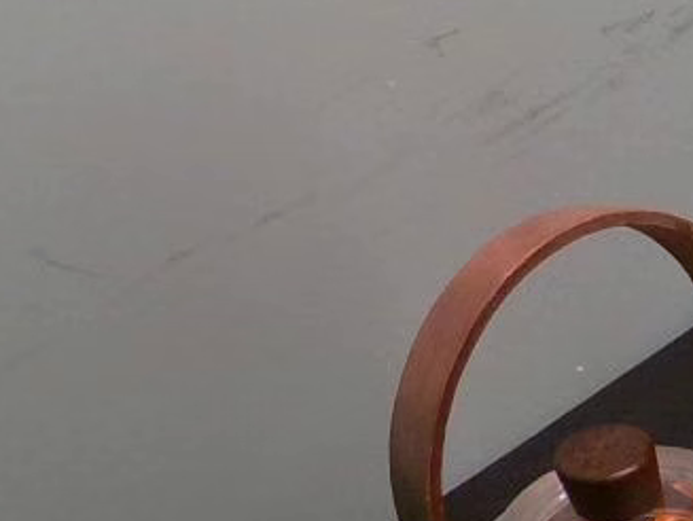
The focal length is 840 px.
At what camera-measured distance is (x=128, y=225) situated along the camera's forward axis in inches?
15.40

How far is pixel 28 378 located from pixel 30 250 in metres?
0.063

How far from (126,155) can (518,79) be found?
0.664 ft

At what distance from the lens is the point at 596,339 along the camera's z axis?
494 mm

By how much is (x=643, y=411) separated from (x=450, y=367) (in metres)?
0.318

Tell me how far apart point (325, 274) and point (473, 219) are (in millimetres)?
85

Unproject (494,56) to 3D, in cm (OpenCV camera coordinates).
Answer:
(7.5, -10.4, 42.7)

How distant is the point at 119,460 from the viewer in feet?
1.386

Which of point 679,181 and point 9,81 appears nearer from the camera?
point 9,81

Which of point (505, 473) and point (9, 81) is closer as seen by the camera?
point (9, 81)

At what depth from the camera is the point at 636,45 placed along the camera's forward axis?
0.456 meters

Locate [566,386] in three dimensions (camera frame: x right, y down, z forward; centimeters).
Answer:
(12.7, 7.2, 49.5)

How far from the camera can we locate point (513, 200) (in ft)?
1.488

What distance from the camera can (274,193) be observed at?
1.342 ft

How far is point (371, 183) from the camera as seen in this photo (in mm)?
424

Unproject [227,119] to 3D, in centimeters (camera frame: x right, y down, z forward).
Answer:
(-5.6, -6.7, 39.3)

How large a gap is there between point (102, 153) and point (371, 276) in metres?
0.148

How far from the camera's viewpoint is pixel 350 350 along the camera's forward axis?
444mm

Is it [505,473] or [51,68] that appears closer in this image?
[51,68]

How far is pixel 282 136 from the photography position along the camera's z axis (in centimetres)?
40.3

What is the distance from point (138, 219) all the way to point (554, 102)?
0.224 meters
